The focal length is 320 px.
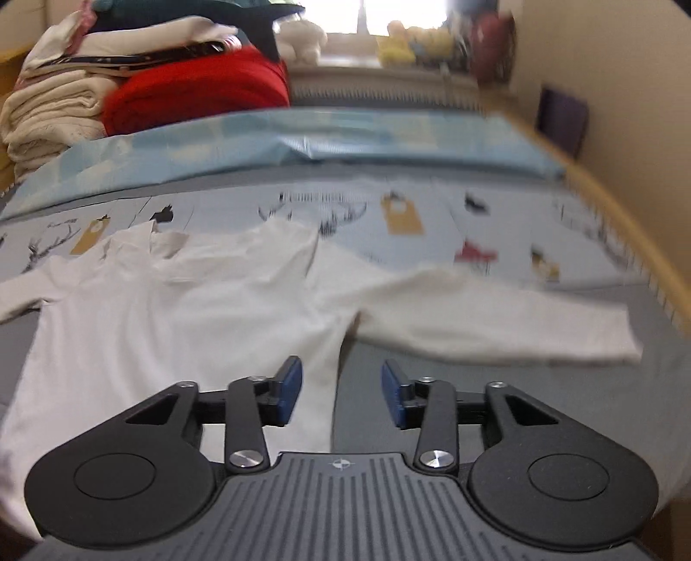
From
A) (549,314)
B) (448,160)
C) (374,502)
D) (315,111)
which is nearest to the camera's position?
(374,502)

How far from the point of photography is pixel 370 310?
1.240 feet

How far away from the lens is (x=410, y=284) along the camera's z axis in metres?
0.422

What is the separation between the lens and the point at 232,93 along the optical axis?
2.339 feet

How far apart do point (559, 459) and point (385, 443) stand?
0.820 ft

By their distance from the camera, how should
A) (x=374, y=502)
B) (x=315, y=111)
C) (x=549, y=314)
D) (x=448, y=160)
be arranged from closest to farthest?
(x=374, y=502), (x=549, y=314), (x=448, y=160), (x=315, y=111)

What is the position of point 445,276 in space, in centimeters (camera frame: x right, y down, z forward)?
(14.4, -2.0, 43.6)

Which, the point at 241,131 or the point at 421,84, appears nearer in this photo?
the point at 241,131

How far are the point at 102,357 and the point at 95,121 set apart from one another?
894 millimetres

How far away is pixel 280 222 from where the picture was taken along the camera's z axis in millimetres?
511

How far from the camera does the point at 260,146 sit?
68.8 centimetres

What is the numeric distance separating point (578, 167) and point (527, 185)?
263 millimetres

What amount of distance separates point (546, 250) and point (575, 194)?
0.349m

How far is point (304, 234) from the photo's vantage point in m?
0.481

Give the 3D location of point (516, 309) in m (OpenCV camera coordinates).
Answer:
(0.236, 0.025, 0.392)

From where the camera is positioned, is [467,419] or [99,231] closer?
[467,419]

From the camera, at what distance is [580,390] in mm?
301

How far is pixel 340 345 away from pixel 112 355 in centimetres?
27.9

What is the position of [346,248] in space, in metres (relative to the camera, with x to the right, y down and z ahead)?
(0.007, -0.063, 0.477)

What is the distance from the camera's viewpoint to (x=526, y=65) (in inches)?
38.77

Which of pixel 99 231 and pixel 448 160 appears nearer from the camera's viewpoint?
pixel 99 231

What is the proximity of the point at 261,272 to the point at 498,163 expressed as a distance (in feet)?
2.177

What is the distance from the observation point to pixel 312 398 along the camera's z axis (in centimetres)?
30.6
